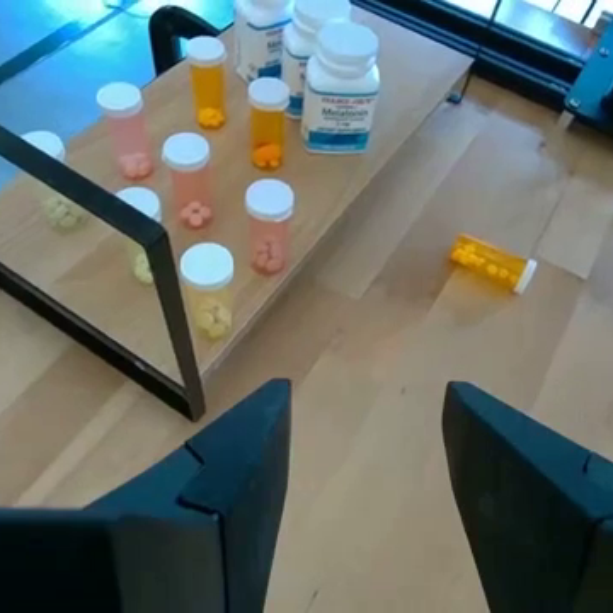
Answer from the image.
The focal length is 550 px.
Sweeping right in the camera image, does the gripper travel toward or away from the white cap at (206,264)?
Away from.
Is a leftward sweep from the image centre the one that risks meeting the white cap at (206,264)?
Yes.
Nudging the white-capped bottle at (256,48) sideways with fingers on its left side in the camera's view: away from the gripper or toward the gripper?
Toward the gripper.
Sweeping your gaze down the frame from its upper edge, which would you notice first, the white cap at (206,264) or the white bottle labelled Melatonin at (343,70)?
The white bottle labelled Melatonin.
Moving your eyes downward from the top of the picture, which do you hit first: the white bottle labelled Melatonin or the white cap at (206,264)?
The white bottle labelled Melatonin.
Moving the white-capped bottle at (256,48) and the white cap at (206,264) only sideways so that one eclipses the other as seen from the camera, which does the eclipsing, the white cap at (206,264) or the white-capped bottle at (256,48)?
The white cap.
